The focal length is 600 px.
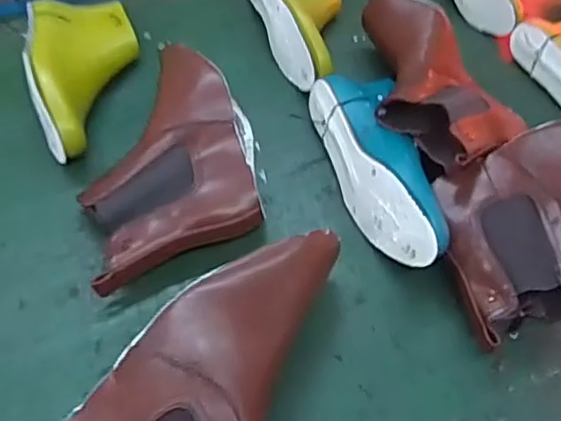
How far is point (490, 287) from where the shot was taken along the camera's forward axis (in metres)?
0.520

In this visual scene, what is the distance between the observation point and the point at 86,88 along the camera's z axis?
0.675 metres

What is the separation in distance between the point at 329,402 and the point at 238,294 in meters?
0.124

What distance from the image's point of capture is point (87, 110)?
68.4cm

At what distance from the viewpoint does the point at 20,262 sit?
60.2 centimetres

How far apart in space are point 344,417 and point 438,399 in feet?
0.264

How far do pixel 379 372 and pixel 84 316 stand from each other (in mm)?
260

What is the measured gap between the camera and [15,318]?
56.9cm

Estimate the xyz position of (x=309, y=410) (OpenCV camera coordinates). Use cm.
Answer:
(2.8, 15.6, 51.2)

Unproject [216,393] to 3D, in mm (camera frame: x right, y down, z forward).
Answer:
(-40, 122, 450)

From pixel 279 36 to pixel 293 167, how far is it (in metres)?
0.183

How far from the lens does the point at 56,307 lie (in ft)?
1.882

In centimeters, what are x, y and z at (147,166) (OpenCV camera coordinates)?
(-12.4, -4.6, 59.8)

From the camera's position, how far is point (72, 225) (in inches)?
24.37

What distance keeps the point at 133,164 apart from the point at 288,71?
0.736 feet

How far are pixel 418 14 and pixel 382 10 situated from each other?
5.2cm

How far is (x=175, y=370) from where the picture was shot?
45.0cm

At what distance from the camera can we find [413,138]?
59.6cm
